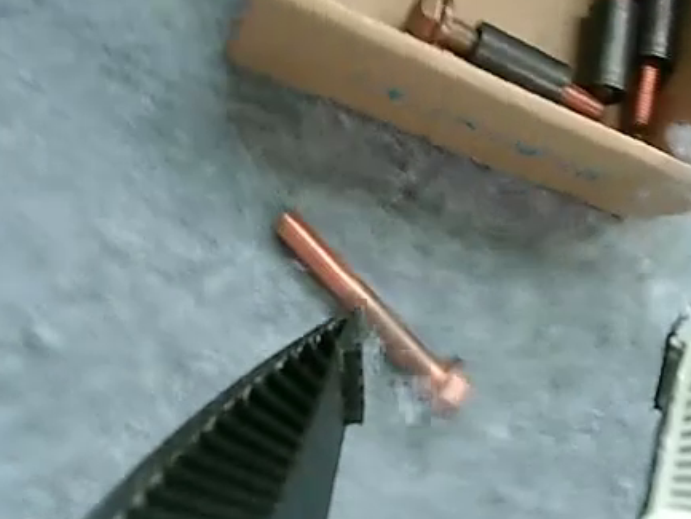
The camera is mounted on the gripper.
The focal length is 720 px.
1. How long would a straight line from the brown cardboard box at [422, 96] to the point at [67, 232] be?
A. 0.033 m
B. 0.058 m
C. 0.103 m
C
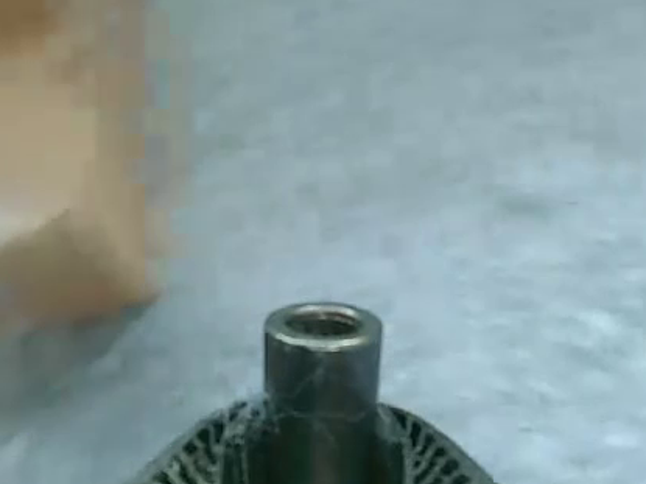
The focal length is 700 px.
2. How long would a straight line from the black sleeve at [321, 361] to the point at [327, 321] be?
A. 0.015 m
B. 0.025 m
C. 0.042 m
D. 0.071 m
A
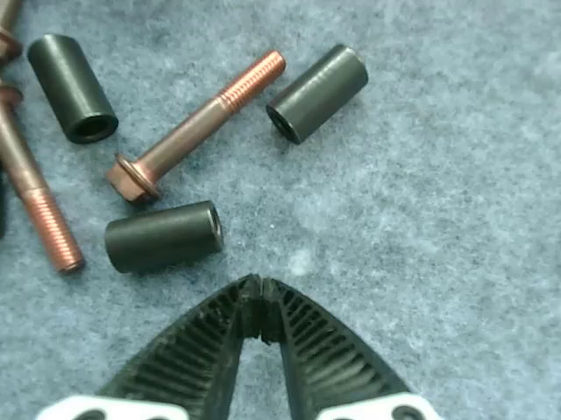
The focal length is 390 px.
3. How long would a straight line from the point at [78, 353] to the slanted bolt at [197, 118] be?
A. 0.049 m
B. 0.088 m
B
